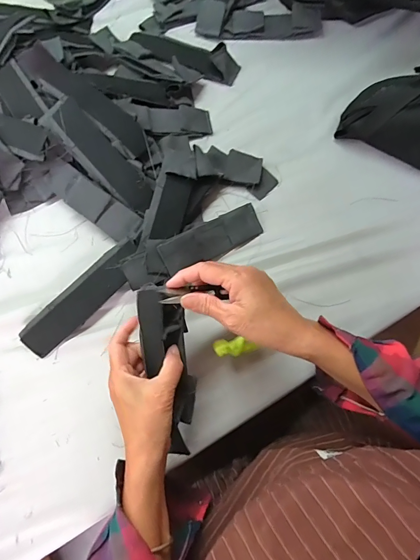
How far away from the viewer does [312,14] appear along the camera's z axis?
1.910ft

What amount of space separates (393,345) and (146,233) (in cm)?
31.1

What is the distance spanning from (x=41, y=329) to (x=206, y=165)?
309 mm

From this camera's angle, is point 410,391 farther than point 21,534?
No

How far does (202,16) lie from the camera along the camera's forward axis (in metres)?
0.59

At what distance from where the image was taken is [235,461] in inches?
18.75

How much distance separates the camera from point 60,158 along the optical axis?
0.49 m

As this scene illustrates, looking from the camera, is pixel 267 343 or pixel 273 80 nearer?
pixel 267 343

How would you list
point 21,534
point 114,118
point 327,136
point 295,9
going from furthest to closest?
point 295,9 > point 327,136 > point 114,118 > point 21,534

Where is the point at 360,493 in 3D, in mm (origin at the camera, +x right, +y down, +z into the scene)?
(92, 131, 213)

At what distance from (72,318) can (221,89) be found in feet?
1.40

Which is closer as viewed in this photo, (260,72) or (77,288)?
(77,288)

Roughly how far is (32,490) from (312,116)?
2.058 ft

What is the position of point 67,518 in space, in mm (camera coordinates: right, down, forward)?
(-162, 271, 395)

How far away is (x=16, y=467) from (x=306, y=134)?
1.965ft

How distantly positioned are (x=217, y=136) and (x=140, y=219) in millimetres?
188

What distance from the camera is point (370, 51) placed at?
1.928ft

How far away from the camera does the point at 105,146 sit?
472mm

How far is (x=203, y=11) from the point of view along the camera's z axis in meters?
0.59

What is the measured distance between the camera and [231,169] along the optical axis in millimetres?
513

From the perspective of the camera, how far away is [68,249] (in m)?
0.49

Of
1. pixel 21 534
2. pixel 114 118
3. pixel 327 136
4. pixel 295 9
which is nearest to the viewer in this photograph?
pixel 21 534

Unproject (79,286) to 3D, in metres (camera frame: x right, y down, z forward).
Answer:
(-0.168, 0.009, 0.447)
